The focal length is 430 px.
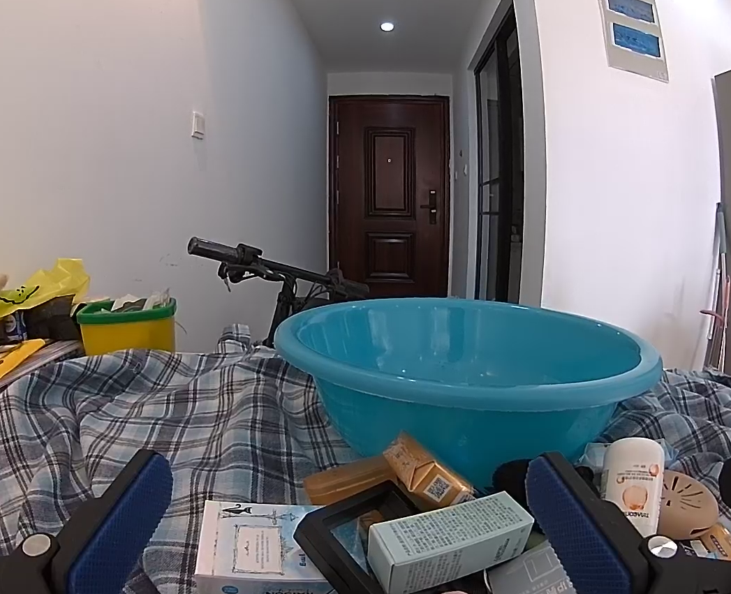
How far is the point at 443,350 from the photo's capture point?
0.513 metres

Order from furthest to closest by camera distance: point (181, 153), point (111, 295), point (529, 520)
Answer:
point (181, 153)
point (111, 295)
point (529, 520)

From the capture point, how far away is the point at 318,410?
41.9cm

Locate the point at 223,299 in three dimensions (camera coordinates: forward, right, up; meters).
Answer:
(1.645, -0.565, -0.003)

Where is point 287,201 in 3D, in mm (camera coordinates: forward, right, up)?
(2620, -485, 604)

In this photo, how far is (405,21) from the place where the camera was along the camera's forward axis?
2743mm

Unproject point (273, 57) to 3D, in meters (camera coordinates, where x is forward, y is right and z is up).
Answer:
(2.094, -0.496, 1.347)

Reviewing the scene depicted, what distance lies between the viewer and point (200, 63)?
1.264m

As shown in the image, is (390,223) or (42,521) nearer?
(42,521)

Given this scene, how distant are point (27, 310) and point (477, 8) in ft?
9.915

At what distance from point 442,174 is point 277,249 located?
2290mm

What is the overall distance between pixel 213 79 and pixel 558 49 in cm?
135.0

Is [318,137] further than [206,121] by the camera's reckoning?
Yes

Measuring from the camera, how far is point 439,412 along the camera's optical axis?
9.45 inches

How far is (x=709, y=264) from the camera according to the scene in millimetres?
1485

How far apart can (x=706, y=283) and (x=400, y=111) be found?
10.805 ft

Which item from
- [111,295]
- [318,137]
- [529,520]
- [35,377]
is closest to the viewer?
[529,520]

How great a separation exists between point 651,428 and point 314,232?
340.3 centimetres

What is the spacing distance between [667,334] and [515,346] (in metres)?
1.590

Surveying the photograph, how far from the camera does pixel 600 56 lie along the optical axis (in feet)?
4.522

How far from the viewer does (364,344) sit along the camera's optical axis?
481 mm

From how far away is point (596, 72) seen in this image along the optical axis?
1.396m

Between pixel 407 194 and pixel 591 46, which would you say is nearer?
pixel 591 46
